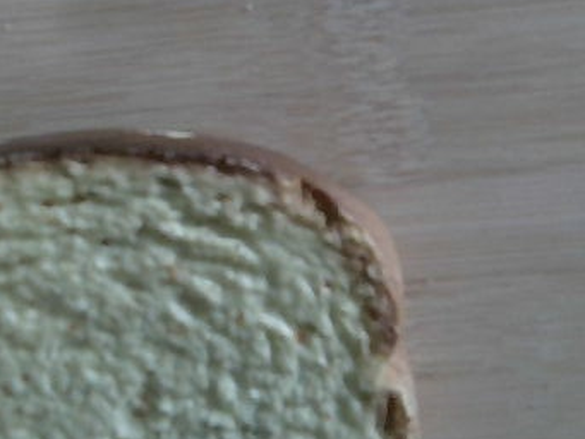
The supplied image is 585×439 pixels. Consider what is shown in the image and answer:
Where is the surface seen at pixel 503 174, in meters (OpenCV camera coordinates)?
(0.038, -0.008, 0.145)

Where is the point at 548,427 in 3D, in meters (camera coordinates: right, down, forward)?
(0.047, 0.038, 0.150)

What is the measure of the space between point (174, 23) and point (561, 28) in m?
0.070

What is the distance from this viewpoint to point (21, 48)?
0.486ft

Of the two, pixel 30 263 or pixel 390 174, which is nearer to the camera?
pixel 30 263

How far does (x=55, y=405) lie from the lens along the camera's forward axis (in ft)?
0.400

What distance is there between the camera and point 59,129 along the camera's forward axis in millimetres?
149

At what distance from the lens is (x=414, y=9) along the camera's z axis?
0.143 metres

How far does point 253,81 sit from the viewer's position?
14.6 cm

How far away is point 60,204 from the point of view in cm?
11.9

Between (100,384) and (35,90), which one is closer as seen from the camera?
(100,384)

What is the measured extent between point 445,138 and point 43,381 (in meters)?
0.080

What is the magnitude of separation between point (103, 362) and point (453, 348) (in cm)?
6.5

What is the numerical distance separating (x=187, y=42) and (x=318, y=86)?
0.085 ft

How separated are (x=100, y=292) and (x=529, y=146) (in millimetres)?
80

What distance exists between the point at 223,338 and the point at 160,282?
0.013m

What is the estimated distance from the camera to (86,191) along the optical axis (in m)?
0.118

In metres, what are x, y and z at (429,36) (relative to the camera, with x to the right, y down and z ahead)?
(0.025, -0.033, 0.143)

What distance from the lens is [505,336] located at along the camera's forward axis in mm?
148

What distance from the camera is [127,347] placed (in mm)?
120

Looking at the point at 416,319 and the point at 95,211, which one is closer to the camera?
the point at 95,211
